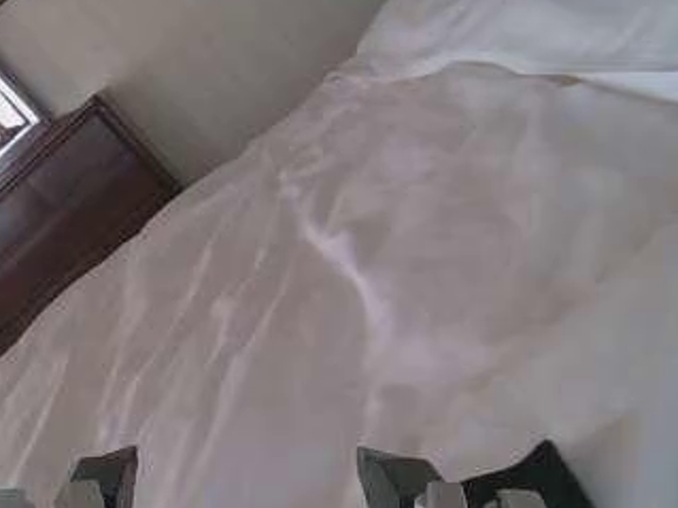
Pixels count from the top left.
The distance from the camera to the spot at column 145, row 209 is 295.3 centimetres.
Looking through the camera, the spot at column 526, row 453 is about 37.9 centimetres away.
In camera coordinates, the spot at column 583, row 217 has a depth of 50.3 centimetres.
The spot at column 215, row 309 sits 84.0 centimetres from the camera.
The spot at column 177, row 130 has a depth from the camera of 337.9 centimetres.
